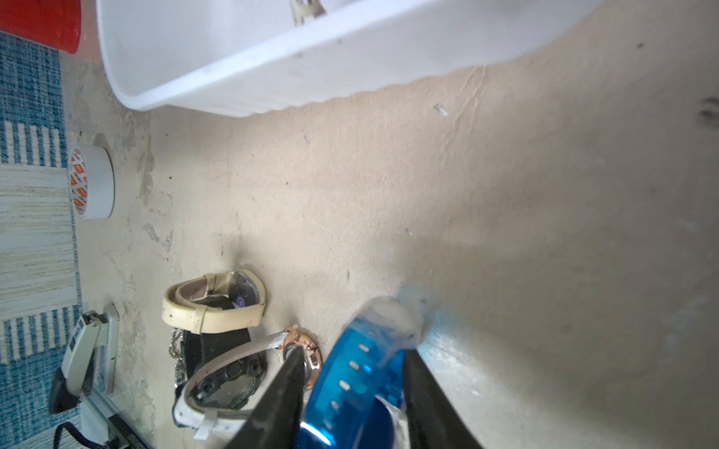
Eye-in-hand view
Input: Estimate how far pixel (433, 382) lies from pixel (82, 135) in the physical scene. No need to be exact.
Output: 0.58 m
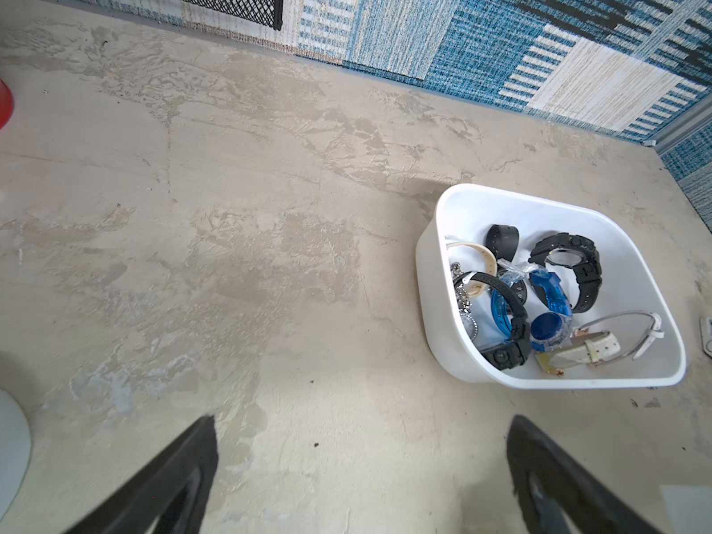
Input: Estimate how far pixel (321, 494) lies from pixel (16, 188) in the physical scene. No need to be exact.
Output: 0.30 m
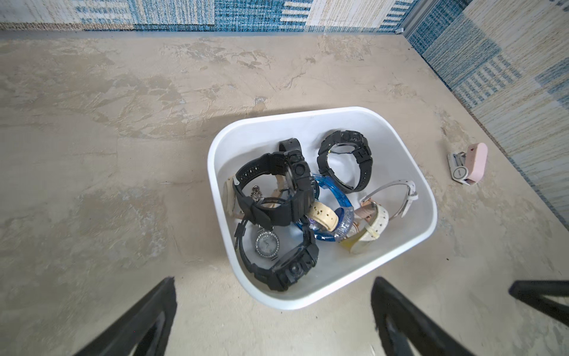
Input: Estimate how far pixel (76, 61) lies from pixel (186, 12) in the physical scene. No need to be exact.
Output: 0.18 m
